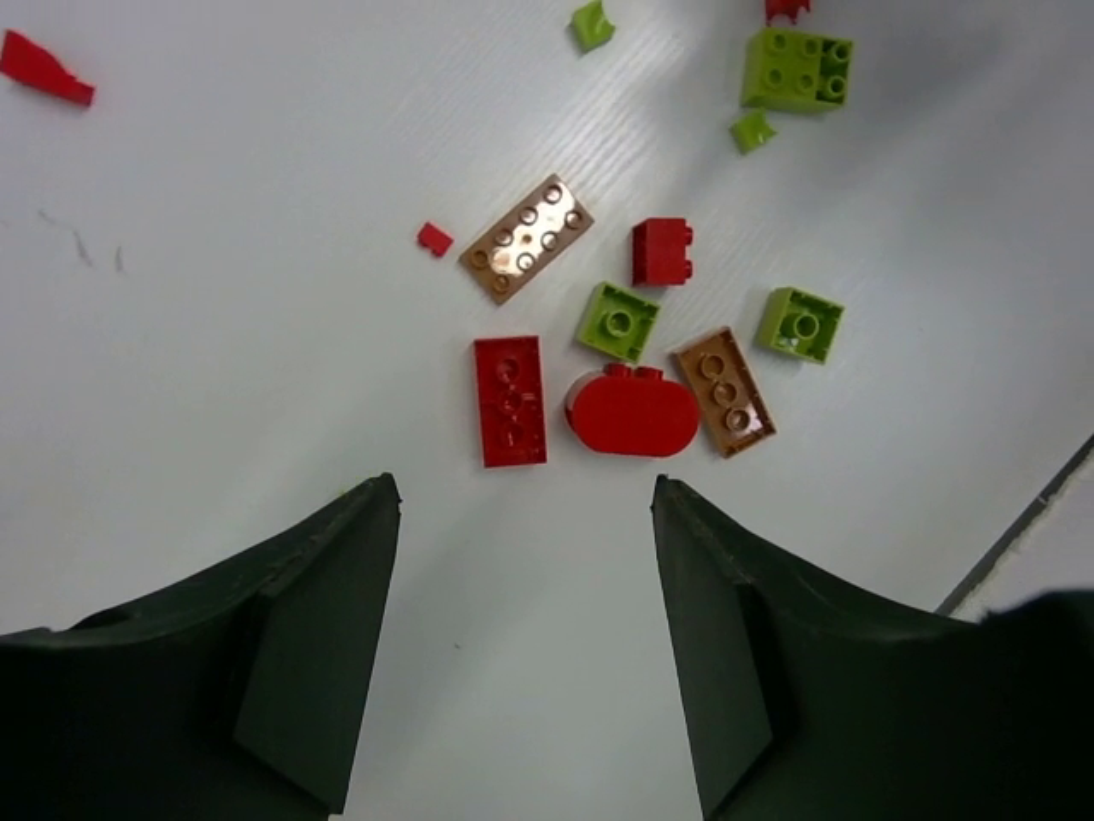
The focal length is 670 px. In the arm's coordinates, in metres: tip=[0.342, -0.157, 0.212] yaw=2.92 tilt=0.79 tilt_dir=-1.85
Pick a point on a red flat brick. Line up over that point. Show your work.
Red flat brick: at (511, 401)
Going straight down, the gripper lands at: (515, 416)
Gap right in the picture ≈ -0.002 m
Gap up in the picture ≈ 0.008 m
Picture right, in the arm's axes = (cos(yaw), sin(yaw)) = (cos(2.92), sin(2.92)) = (-0.976, 0.220)
Picture up, in the arm's axes = (-sin(yaw), cos(yaw)) = (-0.220, -0.976)
Move = gap right × picture right + gap up × picture up = -0.002 × (-0.976, 0.220) + 0.008 × (-0.220, -0.976) = (0.000, -0.008) m
Goal = tip + move = (0.342, -0.157) + (0.000, -0.008) = (0.342, -0.165) m
Length of the move = √(0.000² + (-0.008)²) = 0.008 m
Lined up before the move (within 0.02 m)? 0.008 < 0.02, so yes
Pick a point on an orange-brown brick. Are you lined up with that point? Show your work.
Orange-brown brick: at (527, 238)
Going straight down, the gripper lands at: (515, 416)
Gap right in the picture ≈ 0.007 m
Gap up in the picture ≈ 0.089 m
Picture right, in the arm's axes = (cos(yaw), sin(yaw)) = (cos(2.92), sin(2.92)) = (-0.976, 0.220)
Picture up, in the arm's axes = (-sin(yaw), cos(yaw)) = (-0.220, -0.976)
Move = gap right × picture right + gap up × picture up = 0.007 × (-0.976, 0.220) + 0.089 × (-0.220, -0.976) = (-0.026, -0.085) m
Goal = tip + move = (0.342, -0.157) + (-0.026, -0.085) = (0.316, -0.242) m
Length of the move = √((-0.026)² + (-0.085)²) = 0.089 m
Lined up (within 0.02 m)? 0.089 ≥ 0.02, so no
